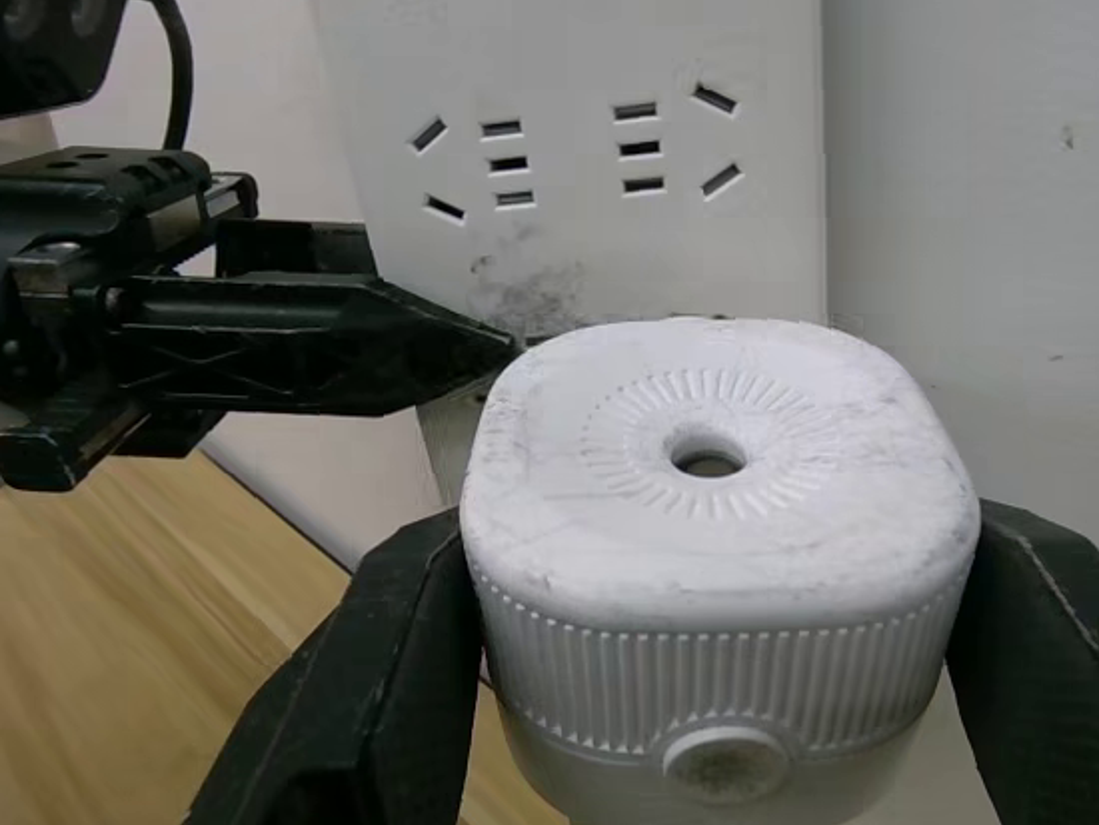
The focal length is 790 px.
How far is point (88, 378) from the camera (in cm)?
13.9
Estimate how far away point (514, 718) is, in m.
0.085
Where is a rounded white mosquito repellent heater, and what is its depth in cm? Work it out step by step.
Location: (722, 520)
Opposite edges: (484, 619), (952, 619)
Size in the image = 952 - 484 = 468 px
True size ≈ 4.7 cm
Distance = focal length * true size / size in the image = 790 * 4.7 / 468 = 7.9 cm
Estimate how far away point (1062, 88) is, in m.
0.126
